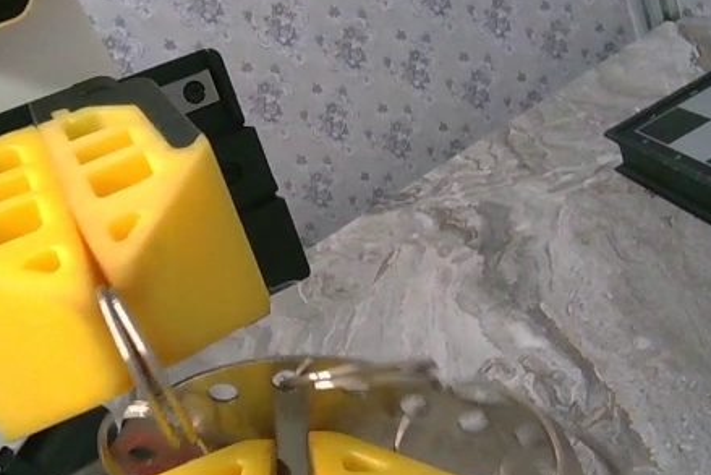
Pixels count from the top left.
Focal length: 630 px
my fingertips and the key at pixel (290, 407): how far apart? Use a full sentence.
The distance separating the key at pixel (290, 407) from the fingertips is 0.008 m.

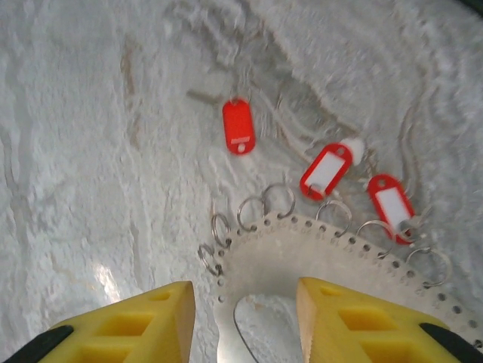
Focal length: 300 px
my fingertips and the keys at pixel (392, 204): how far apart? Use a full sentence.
The distance separating the keys at pixel (392, 204) from the fingertips is 0.142 m.

